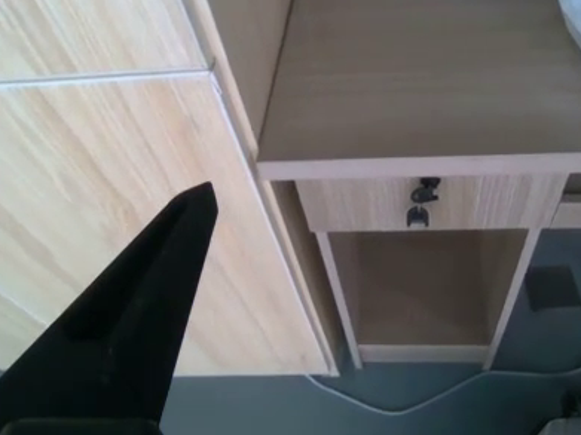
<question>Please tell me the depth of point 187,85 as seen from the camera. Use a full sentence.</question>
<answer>The z-distance from the camera to point 187,85 is 42.8 centimeters.</answer>
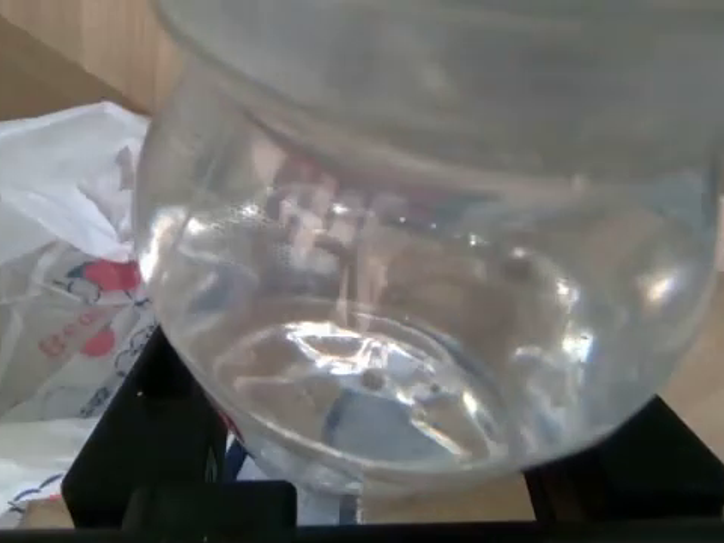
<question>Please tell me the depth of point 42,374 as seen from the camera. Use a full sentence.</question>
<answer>The z-distance from the camera to point 42,374 is 29.9 centimeters.</answer>
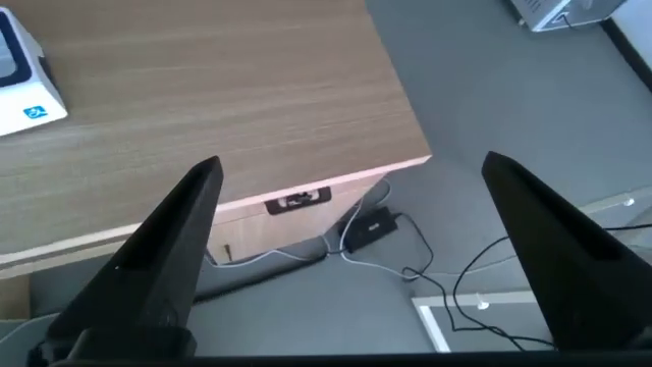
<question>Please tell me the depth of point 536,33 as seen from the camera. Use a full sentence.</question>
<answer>The z-distance from the camera to point 536,33 is 198.2 centimeters.</answer>
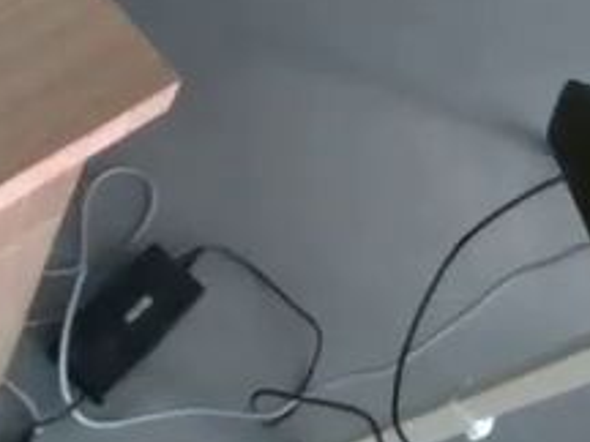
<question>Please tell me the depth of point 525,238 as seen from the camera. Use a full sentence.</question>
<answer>The z-distance from the camera to point 525,238 is 148.6 centimeters.</answer>
